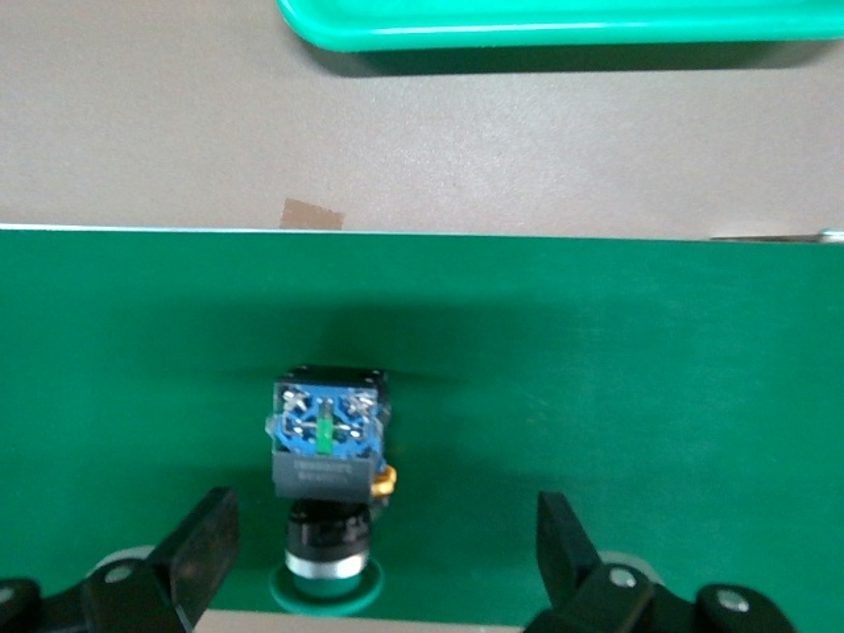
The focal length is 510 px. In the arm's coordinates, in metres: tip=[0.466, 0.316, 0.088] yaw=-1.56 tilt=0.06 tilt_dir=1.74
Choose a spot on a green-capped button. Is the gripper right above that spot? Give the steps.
Green-capped button: pixel (325, 476)
Going straight down, the gripper lands at: (396, 485)
Error right in the image ≈ -0.019 m
Error up in the image ≈ 0.013 m
Image right, in the arm's axes = (cos(yaw), sin(yaw)) = (cos(-1.56), sin(-1.56)) = (0.011, -1.000)
Image up, in the arm's axes = (-sin(yaw), cos(yaw)) = (1.000, 0.011)
Move = error right · image right + error up · image up = -0.019 · (0.011, -1.000) + 0.013 · (1.000, 0.011) = (0.013, 0.019) m
Target = tip + move = (0.466, 0.316) + (0.013, 0.019) = (0.479, 0.335) m
Length of the move = √(0.013² + 0.019²) = 0.023 m
Lined up (within 0.02 m)? 0.023 ≥ 0.02, so no
